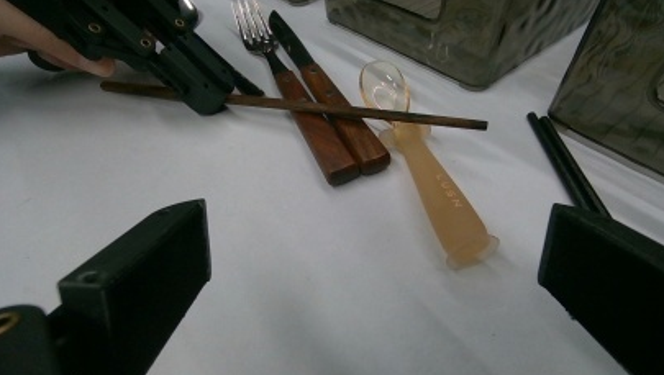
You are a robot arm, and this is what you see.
Q: Depth reading at the chopstick near (359,113)?
Options: 18.7 cm | 9.4 cm
A: 18.7 cm
Q: Depth reading at the spot at (518,140)?
Options: 50.5 cm | 30.3 cm | 18.2 cm
A: 18.2 cm
Q: Depth reading at the amber plastic spoon near (436,194)?
Options: 7.0 cm | 14.7 cm
A: 14.7 cm
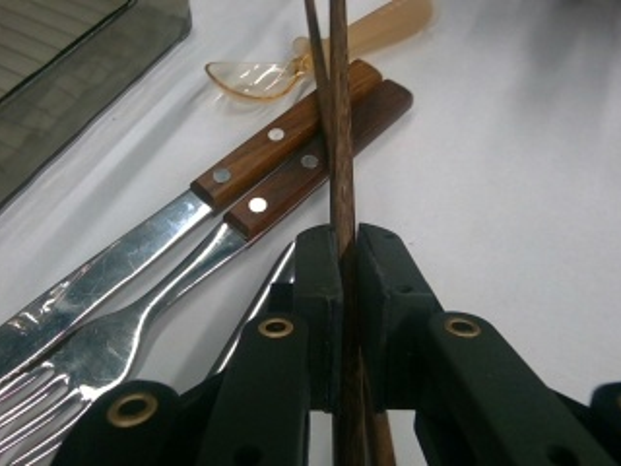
Q: Depth reading at the spot at (189,195)?
Options: 14.3 cm | 24.8 cm
A: 14.3 cm
Q: Depth reading at the fork near (129,329)?
Options: 6.2 cm | 12.2 cm | 23.9 cm | 3.2 cm
A: 12.2 cm
Q: Depth reading at the brown wooden chopstick near (340,146)?
Options: 12.5 cm | 24.3 cm
A: 12.5 cm
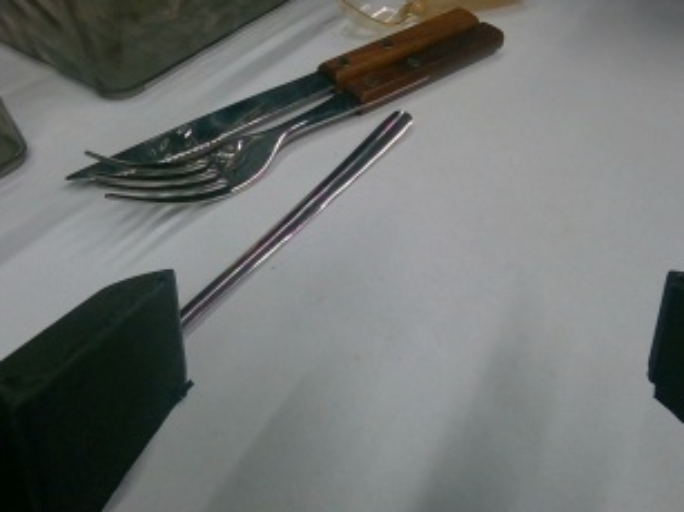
Q: Depth reading at the spot at (181,248)?
Options: 8.8 cm | 15.3 cm
A: 15.3 cm
Q: Depth reading at the spoon handle near (301,210)?
Options: 8.4 cm | 16.5 cm
A: 16.5 cm
Q: Depth reading at the fork near (201,176)?
Options: 16.9 cm | 9.9 cm
A: 16.9 cm
